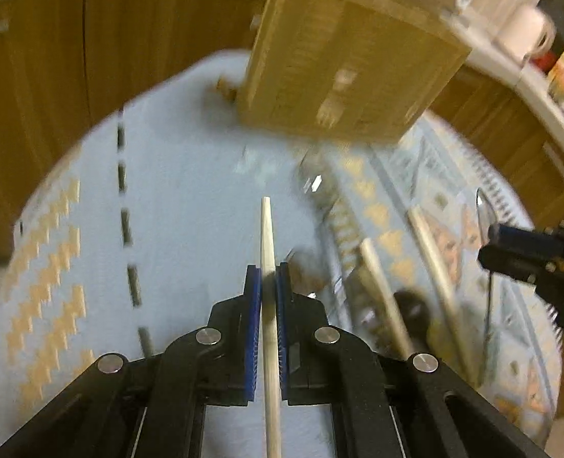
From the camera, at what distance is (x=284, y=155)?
26.6 centimetres

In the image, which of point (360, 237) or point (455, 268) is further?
point (455, 268)

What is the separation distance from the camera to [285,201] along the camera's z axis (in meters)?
0.242

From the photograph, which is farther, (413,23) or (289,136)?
(289,136)

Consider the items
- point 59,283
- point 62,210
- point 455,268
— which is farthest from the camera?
point 455,268

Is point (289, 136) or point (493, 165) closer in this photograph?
point (289, 136)

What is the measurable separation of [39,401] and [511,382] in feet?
1.250

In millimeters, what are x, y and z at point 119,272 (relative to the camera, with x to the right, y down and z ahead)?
(-99, 29, 174)

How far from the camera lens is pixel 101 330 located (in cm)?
15.4

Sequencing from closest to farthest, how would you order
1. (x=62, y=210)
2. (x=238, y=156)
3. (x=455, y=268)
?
(x=62, y=210), (x=238, y=156), (x=455, y=268)

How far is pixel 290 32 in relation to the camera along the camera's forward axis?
187mm

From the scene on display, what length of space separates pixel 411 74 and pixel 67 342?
32.1cm

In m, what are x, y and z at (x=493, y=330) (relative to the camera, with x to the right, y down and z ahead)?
(0.208, 0.106, 0.247)

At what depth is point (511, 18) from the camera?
71.4 centimetres

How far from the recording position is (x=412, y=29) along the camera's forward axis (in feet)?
0.611

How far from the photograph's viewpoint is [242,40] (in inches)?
14.96

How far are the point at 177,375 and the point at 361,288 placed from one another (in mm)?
178

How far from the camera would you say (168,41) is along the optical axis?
13.58 inches

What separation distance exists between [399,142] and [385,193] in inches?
3.54

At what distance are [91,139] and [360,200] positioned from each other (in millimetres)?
232

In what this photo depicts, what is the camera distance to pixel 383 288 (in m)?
0.222

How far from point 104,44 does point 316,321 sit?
1.380ft

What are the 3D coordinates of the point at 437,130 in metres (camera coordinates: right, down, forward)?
(0.218, -0.132, 0.385)
